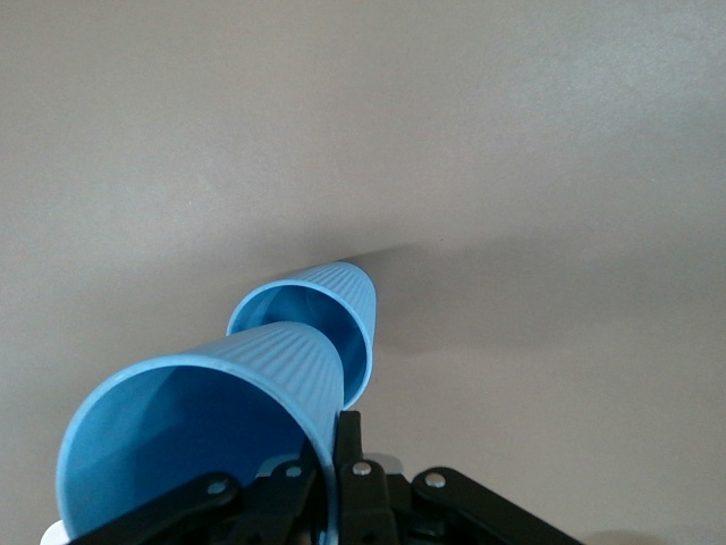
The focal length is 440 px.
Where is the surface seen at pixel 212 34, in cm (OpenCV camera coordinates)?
(-10.6, -16.6, 30.1)

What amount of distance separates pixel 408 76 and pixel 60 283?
332mm

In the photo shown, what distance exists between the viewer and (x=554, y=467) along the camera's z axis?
0.344m

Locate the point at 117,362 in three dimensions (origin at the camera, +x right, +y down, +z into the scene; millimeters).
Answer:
(-220, 78, 385)

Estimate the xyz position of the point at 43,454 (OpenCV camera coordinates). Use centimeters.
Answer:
(-31.5, 17.6, 42.5)

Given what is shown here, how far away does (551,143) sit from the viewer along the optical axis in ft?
0.934

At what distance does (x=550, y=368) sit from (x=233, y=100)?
302mm

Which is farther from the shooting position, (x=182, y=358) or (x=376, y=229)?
(x=376, y=229)

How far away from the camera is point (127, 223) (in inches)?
13.76

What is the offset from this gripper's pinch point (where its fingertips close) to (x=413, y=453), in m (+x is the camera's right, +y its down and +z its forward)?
(0.050, 0.088, 0.198)

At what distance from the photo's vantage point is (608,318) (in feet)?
1.009

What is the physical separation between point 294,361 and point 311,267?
18.7cm

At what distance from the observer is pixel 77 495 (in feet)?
0.438

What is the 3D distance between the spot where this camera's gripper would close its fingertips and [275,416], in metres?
0.063

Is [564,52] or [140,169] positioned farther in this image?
[140,169]

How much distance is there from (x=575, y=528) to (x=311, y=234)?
1.049ft

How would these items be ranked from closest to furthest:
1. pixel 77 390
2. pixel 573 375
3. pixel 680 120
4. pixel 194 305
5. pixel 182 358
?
pixel 182 358 → pixel 680 120 → pixel 573 375 → pixel 194 305 → pixel 77 390

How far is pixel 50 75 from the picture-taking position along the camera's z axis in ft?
1.076

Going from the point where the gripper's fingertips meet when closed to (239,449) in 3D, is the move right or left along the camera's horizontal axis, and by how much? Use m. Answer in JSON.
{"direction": "left", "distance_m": 0.045}

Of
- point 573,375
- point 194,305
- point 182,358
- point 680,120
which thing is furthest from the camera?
point 194,305

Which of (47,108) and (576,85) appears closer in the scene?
(576,85)

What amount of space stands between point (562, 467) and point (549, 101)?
0.895ft

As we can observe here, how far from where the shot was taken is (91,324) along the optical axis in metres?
0.379

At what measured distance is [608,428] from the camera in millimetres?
329

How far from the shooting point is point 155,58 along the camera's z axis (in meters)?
0.312

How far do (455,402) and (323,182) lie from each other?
0.645 feet

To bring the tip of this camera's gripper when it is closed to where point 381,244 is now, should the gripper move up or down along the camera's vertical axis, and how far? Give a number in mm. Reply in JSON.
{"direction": "up", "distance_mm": 81}
